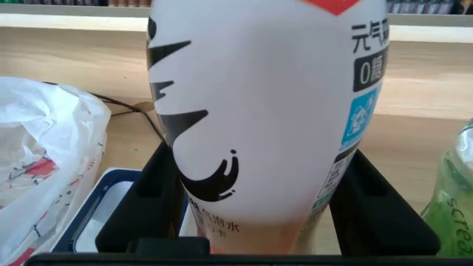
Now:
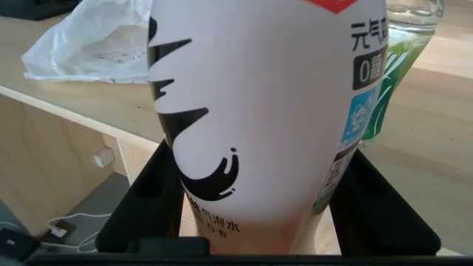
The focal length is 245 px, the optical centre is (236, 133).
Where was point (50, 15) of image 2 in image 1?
out of view
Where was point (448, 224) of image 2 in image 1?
out of view
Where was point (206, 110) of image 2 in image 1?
moved
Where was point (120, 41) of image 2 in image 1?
out of view
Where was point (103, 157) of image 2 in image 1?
out of view
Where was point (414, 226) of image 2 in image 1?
on the gripper
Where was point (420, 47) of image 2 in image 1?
out of view
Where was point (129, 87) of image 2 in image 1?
out of view
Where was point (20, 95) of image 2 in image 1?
out of view
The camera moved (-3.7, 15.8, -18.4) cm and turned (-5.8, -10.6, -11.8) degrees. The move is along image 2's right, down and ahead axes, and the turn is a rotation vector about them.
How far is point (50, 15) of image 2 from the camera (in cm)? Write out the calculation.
In image 1: out of view, so can't triangulate
Depth ≈ 70.3 cm
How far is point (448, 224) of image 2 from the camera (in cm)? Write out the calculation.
In image 1: out of view, so can't triangulate
Depth ≈ 25.3 cm
